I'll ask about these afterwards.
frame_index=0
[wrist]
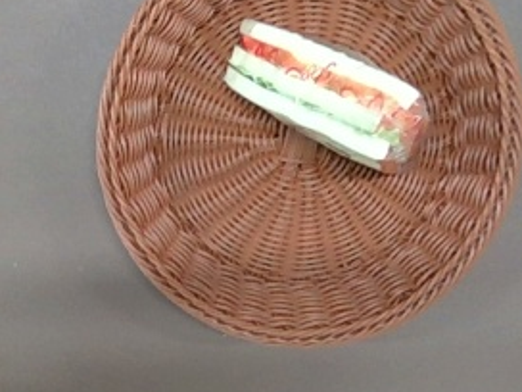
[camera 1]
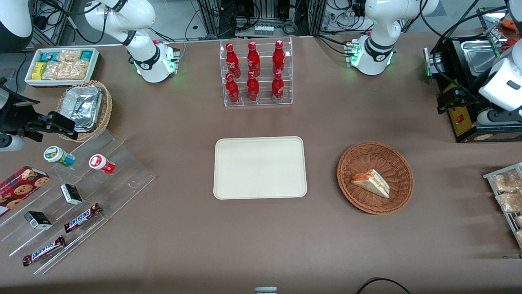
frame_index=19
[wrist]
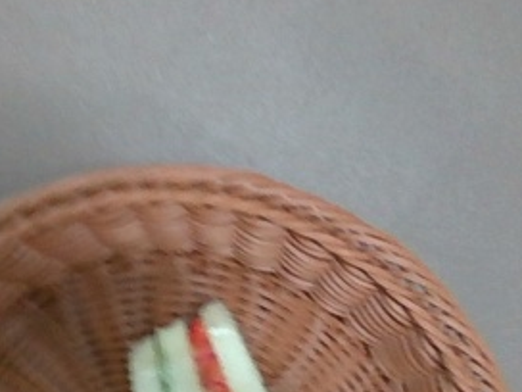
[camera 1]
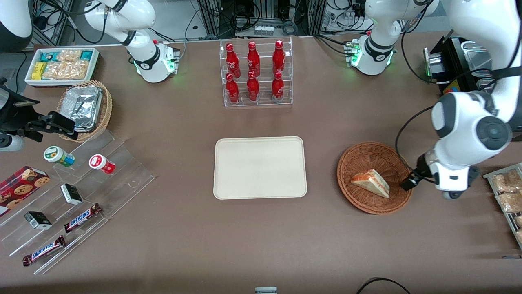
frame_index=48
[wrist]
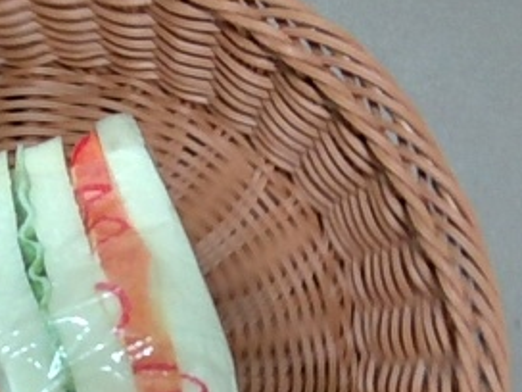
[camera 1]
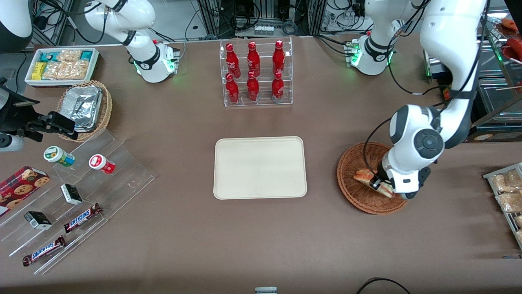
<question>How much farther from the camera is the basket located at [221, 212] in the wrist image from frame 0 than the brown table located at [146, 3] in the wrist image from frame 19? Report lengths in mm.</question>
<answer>244</answer>
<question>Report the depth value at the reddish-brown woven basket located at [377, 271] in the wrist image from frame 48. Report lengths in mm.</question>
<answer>248</answer>
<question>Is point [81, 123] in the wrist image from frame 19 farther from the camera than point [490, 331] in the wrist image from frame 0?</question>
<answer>no</answer>
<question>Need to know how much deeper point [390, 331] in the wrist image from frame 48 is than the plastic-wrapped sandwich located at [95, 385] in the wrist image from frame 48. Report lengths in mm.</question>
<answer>113</answer>
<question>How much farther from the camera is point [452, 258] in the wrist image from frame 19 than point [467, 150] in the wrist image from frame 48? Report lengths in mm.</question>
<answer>68</answer>
